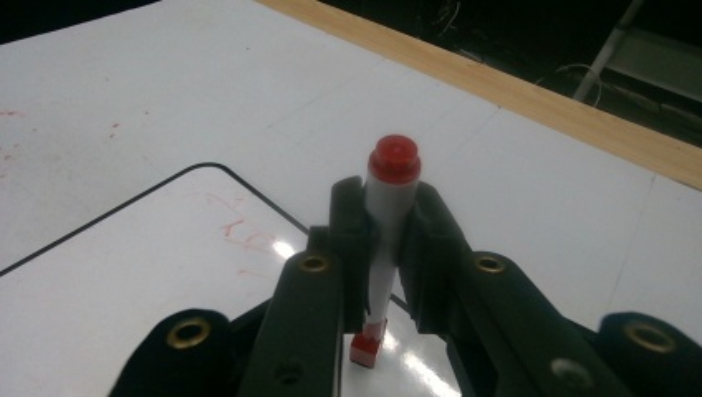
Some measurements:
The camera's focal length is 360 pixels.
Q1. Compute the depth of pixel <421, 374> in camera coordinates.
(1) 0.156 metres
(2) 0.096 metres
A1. (1) 0.156 metres

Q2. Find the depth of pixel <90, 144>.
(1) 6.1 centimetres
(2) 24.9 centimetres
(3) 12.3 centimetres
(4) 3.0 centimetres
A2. (2) 24.9 centimetres

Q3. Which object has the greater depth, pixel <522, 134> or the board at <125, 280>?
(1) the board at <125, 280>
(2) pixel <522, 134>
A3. (2) pixel <522, 134>

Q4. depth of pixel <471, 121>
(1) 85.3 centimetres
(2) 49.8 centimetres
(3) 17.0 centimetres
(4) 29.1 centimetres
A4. (4) 29.1 centimetres

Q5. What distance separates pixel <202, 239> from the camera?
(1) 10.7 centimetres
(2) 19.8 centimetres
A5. (2) 19.8 centimetres

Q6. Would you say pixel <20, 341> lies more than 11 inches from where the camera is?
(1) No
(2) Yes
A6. (1) No

